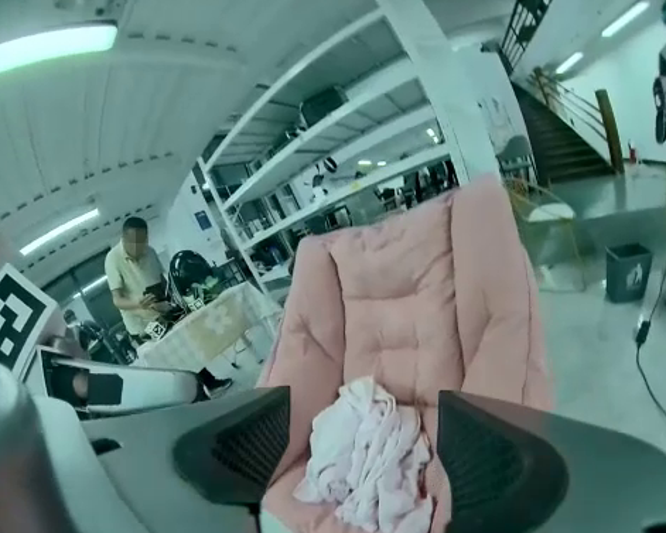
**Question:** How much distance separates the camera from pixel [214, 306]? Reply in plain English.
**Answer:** From the viewpoint of this photo, pixel [214, 306] is 125 cm away.

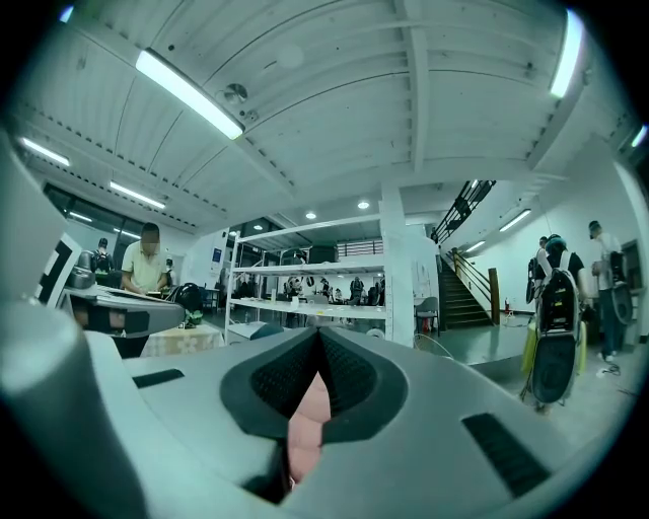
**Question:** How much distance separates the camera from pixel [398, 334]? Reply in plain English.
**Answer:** From the viewpoint of this photo, pixel [398, 334] is 134 cm away.

